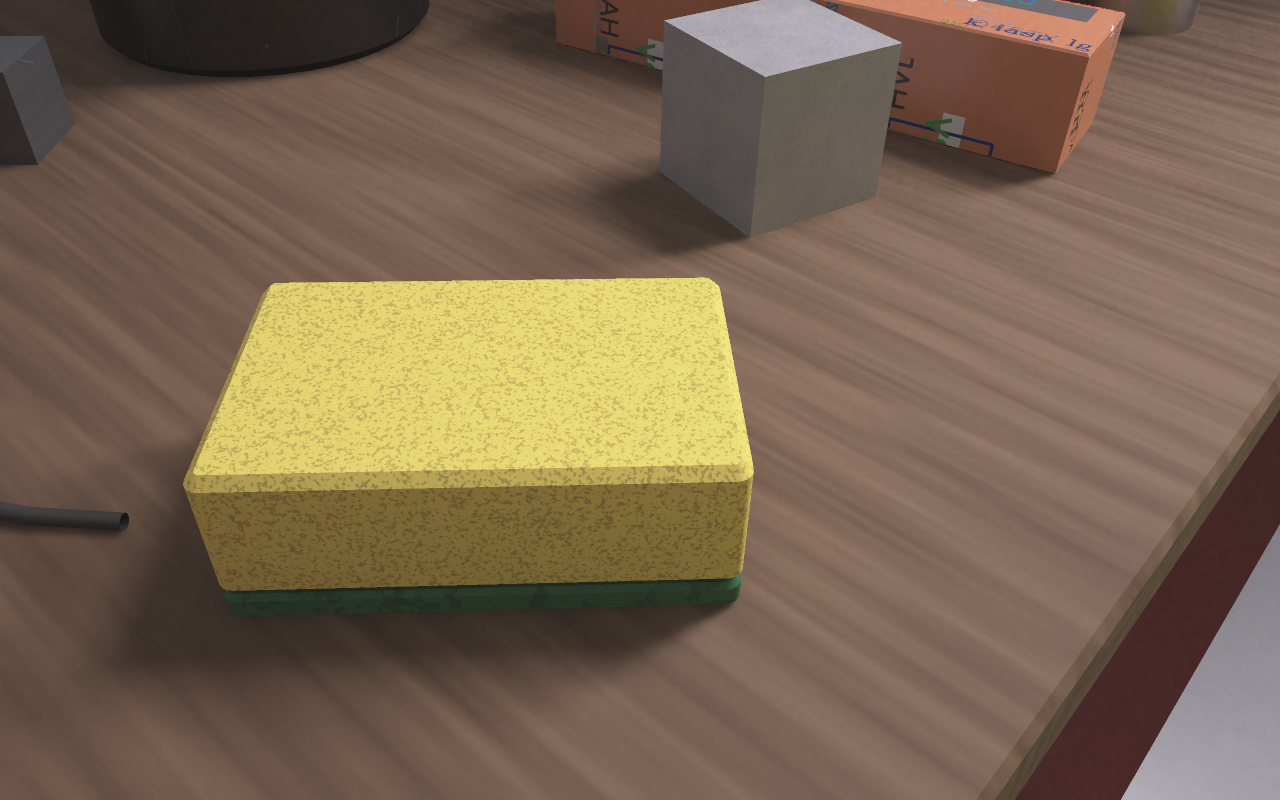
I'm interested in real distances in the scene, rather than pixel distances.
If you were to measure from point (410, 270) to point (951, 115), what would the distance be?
7.01 inches

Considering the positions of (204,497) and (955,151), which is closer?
(204,497)

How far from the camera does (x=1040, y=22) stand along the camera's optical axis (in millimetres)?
319

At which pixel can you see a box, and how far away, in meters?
(947, 66), 0.323 meters

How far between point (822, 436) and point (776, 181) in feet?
0.292

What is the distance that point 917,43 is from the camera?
325 mm

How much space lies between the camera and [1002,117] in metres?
0.322

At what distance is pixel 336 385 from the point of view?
184 mm

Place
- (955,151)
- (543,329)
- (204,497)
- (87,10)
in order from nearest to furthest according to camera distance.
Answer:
(204,497), (543,329), (955,151), (87,10)

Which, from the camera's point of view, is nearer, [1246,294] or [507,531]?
[507,531]

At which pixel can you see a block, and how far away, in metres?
(775, 110), 0.270 metres

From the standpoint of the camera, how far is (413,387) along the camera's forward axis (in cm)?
18.4

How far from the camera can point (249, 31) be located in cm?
36.0

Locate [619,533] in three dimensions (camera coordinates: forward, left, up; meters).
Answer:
(0.176, 0.003, -0.023)

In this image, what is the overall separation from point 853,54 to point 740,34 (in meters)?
0.032

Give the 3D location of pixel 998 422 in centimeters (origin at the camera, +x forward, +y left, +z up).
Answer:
(23.1, -8.0, -0.5)

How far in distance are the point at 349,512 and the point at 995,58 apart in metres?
0.244

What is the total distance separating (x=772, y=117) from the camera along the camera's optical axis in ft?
0.889

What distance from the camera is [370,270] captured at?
27.6cm
